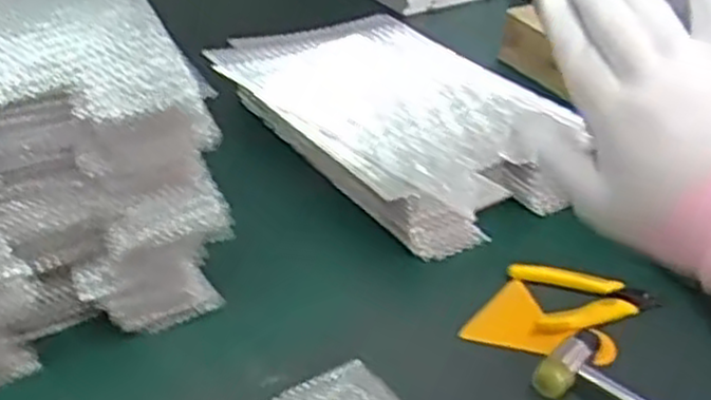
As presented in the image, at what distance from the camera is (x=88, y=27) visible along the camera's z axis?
1.705 feet

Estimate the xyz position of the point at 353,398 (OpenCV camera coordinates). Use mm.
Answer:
(-1, 133, 546)

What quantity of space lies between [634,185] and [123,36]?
317 mm

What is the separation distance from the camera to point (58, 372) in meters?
0.57

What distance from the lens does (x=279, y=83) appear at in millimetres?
799

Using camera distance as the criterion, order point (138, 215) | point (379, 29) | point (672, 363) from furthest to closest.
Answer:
point (379, 29)
point (672, 363)
point (138, 215)

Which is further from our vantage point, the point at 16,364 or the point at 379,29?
the point at 379,29

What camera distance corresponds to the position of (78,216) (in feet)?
1.79

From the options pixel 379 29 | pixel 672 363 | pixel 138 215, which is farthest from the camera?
pixel 379 29

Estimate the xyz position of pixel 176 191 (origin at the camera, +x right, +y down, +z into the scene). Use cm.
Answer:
(-11.9, -0.6, 55.2)

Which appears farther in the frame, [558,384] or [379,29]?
[379,29]

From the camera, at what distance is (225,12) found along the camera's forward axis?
143.7cm

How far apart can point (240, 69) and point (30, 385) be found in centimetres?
39.0

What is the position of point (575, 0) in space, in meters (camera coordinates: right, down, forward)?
(0.103, -0.093, 0.381)

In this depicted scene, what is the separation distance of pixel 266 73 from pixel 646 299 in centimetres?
42.5

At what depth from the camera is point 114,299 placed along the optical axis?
56.9cm

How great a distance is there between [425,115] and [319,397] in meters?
0.32

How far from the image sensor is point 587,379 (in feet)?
1.86

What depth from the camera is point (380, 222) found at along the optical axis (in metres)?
0.73

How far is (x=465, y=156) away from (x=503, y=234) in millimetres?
76

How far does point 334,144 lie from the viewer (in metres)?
0.69

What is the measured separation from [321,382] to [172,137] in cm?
19.4
